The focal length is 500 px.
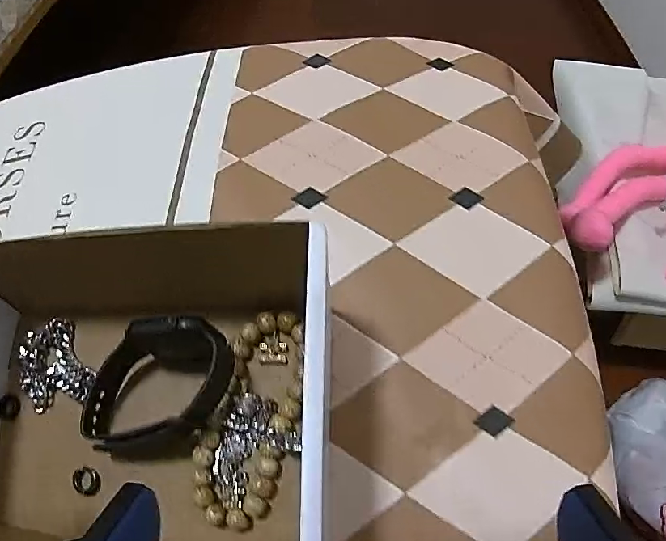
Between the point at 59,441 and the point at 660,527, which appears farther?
the point at 660,527

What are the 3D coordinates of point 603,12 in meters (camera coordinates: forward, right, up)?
(1.010, 0.659, 0.686)

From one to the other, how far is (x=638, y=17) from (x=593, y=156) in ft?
1.947

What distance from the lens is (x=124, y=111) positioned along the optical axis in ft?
1.016

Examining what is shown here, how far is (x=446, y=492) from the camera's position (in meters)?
0.187

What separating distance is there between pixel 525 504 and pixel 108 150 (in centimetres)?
30.6

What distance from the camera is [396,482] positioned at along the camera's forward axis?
7.53 inches

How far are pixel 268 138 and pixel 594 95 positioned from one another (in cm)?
58.3

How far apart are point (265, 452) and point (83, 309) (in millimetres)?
118

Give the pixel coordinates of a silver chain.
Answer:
(54, 365)

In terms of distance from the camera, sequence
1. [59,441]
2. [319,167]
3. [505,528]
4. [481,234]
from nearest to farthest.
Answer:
[505,528], [59,441], [481,234], [319,167]

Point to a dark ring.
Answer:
[10, 406]

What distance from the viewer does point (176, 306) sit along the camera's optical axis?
0.224 meters

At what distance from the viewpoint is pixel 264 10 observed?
1.118 m

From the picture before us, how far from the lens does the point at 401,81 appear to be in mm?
308

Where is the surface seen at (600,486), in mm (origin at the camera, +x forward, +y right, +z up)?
(181, 118, -91)

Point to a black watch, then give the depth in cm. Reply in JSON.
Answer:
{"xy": [159, 380], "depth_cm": 21.6}

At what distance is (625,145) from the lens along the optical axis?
57.6 centimetres

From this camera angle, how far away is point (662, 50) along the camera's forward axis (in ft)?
2.581

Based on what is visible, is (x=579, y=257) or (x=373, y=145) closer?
(x=373, y=145)
